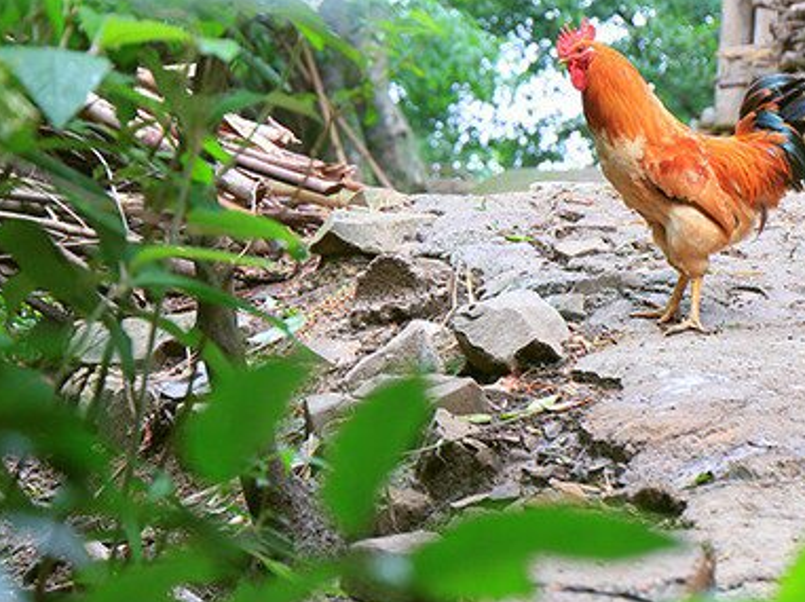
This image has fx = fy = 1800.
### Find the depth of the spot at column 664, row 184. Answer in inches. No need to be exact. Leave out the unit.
129

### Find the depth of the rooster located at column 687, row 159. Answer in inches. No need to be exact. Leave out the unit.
131

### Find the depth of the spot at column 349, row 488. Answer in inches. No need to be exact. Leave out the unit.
46

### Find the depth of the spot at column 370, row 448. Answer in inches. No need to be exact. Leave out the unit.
46

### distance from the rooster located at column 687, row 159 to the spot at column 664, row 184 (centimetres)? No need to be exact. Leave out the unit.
8

